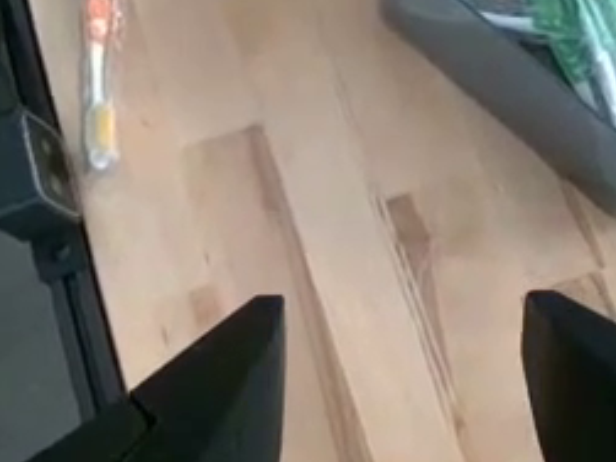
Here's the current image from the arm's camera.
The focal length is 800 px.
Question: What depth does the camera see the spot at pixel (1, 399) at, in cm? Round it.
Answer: 118

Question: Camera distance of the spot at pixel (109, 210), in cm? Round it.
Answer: 39

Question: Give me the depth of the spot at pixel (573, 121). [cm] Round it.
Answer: 32

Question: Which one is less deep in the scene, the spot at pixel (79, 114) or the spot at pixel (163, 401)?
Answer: spot at pixel (163, 401)

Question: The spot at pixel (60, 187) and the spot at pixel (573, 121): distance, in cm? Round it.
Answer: 22

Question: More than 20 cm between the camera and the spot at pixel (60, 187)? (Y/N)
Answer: Y.

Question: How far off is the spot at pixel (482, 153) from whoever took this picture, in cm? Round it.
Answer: 38

